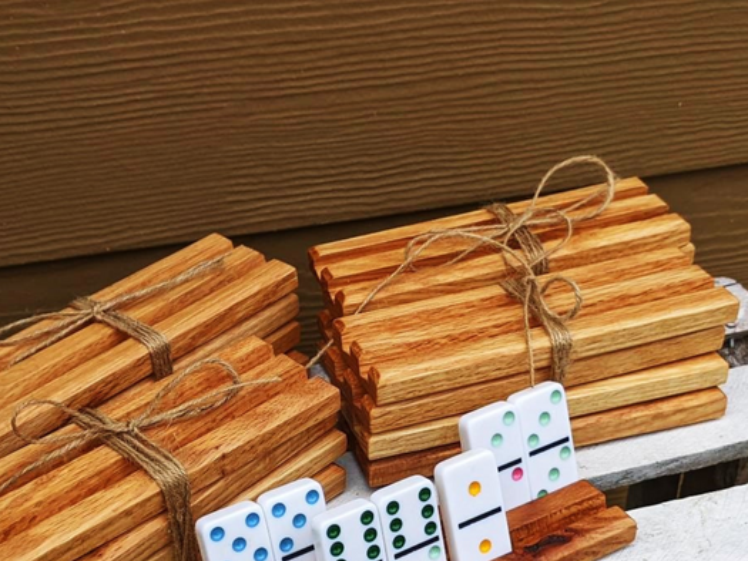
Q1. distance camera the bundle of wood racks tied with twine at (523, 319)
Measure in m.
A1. 0.785 m

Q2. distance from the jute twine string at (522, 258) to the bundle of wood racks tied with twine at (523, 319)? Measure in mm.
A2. 36 mm

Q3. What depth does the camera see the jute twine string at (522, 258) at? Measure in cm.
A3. 80.5 cm

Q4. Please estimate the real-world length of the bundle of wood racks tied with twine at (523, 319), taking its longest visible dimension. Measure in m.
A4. 0.190 m

